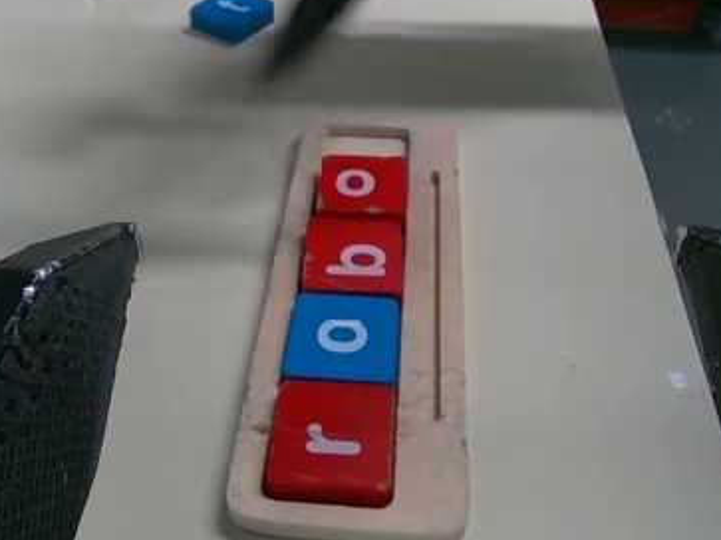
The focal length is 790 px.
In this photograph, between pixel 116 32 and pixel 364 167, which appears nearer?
pixel 364 167

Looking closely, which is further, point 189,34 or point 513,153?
point 189,34

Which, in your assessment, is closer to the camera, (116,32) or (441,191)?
(441,191)

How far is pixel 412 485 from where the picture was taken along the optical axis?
7.91 inches

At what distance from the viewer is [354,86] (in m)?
0.336

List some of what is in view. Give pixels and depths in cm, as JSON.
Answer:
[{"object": "blue tile", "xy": [231, 14], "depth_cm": 36.1}, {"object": "wooden tray", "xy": [451, 314], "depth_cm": 24.3}]

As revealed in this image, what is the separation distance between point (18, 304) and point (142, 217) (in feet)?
0.682

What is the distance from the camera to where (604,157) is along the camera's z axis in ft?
1.006

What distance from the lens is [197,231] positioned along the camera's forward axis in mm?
270

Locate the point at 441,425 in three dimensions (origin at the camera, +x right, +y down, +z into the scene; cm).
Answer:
(2.1, 4.1, 21.3)

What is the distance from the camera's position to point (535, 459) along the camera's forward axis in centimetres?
21.3

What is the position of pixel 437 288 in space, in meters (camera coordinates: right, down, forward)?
(0.024, 0.006, 0.250)

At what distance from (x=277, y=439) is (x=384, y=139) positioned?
0.144m

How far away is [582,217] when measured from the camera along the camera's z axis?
0.282 m

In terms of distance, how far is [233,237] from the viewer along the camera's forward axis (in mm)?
268

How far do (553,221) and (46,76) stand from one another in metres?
0.224

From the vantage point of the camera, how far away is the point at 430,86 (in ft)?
1.107
